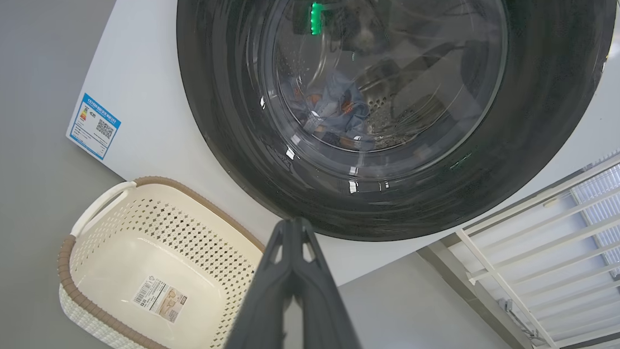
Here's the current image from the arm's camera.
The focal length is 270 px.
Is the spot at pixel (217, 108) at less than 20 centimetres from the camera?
nope
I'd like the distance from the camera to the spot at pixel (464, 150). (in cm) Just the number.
35.6
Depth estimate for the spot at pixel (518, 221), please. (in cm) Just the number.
140.8
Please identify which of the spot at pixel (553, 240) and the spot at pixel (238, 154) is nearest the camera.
spot at pixel (238, 154)
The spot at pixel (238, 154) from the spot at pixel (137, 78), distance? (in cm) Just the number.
18.1
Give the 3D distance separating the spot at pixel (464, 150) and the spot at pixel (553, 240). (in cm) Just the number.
152.7
